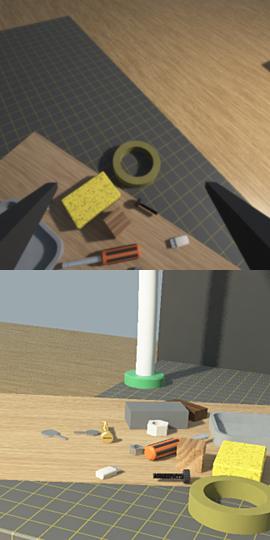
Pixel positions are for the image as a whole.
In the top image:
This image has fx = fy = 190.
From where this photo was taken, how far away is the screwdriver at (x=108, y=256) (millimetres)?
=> The screwdriver at (x=108, y=256) is at a depth of 322 millimetres.
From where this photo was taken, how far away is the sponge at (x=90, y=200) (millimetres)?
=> The sponge at (x=90, y=200) is at a depth of 368 millimetres.
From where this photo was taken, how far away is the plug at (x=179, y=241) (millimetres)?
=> The plug at (x=179, y=241) is at a depth of 356 millimetres.
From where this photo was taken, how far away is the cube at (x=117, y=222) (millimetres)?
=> The cube at (x=117, y=222) is at a depth of 340 millimetres.
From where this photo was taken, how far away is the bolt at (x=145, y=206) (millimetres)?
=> The bolt at (x=145, y=206) is at a depth of 383 millimetres.
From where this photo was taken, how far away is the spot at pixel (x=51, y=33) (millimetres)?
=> The spot at pixel (x=51, y=33) is at a depth of 727 millimetres.
